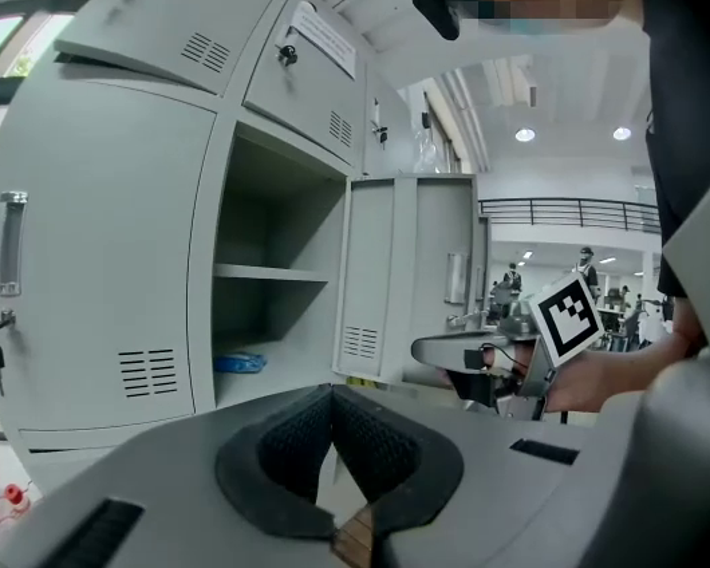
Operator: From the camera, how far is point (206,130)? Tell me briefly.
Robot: Along the camera's viewing axis, point (206,130) is 189 millimeters out.
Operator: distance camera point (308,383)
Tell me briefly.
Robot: Seen from the camera, point (308,383) lies at a depth of 365 millimeters.
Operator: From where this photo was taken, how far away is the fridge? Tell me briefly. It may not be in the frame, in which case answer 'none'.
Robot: none
